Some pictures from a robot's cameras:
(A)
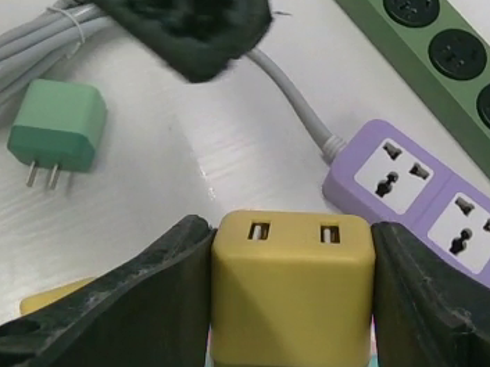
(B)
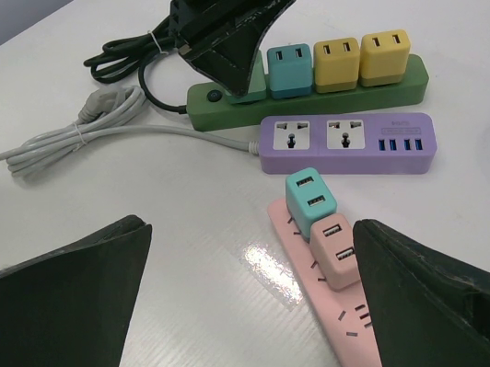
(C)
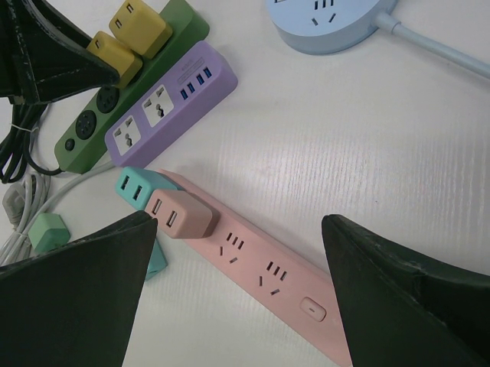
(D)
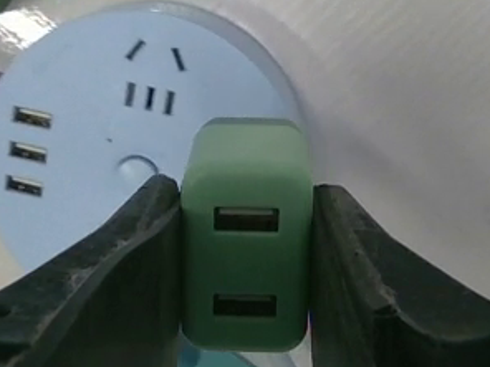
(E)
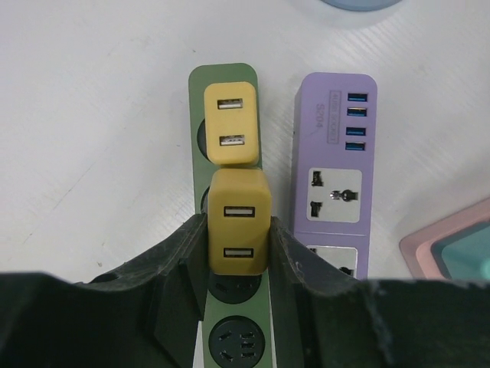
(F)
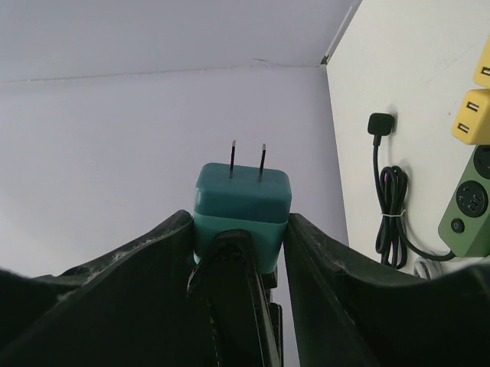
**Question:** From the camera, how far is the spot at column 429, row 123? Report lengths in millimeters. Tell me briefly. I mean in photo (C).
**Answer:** Estimated at 216 millimeters.

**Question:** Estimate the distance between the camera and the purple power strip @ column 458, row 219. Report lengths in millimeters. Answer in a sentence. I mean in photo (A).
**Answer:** Its depth is about 282 millimeters.

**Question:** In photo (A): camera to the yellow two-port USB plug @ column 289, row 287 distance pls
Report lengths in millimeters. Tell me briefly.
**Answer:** 124 millimeters from the camera.

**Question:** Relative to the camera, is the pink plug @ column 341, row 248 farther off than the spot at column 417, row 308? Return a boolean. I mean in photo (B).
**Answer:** true

